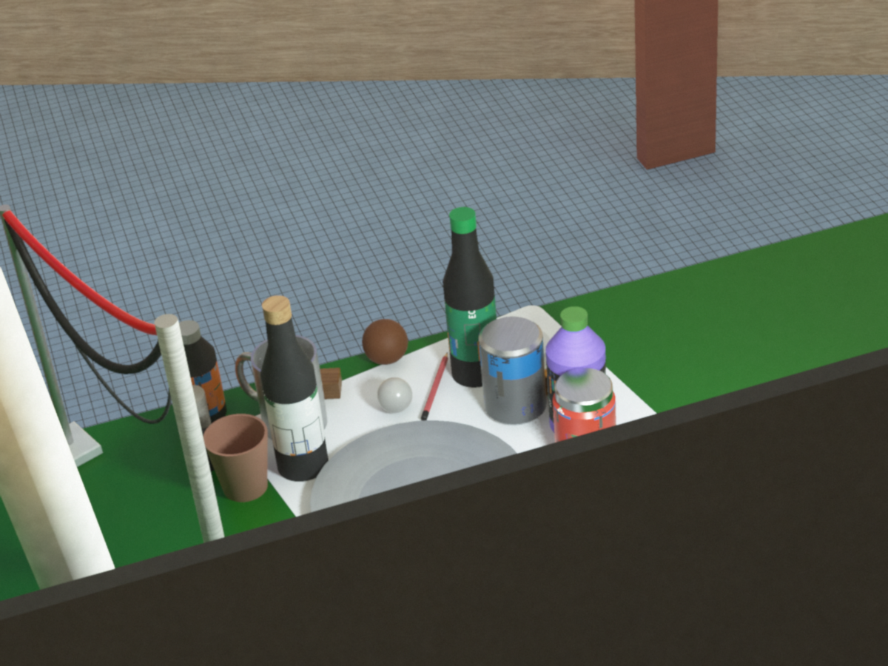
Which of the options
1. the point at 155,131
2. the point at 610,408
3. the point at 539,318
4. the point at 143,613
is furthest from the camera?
the point at 155,131

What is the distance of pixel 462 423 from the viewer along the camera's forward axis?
6.646ft

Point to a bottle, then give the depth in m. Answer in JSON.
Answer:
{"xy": [291, 397], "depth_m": 1.914}

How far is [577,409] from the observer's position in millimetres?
1891

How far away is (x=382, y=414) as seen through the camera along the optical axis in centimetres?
207.2

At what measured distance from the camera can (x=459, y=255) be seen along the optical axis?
6.566 ft

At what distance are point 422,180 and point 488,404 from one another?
2209mm

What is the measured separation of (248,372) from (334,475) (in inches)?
66.97

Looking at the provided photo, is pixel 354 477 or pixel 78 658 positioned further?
pixel 354 477

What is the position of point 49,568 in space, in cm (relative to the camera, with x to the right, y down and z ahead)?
(-33.7, 20.1, 148.7)

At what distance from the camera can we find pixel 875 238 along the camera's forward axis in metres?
2.28

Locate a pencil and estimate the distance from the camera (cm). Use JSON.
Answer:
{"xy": [434, 388], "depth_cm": 209.3}

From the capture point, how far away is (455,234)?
1988mm

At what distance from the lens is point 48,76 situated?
15.489ft

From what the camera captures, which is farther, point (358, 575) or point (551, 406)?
point (551, 406)

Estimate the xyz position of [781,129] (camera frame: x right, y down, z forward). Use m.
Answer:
(0.826, -0.499, 4.254)

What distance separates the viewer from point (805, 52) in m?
4.41

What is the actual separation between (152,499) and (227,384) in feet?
5.40

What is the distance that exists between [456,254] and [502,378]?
152mm
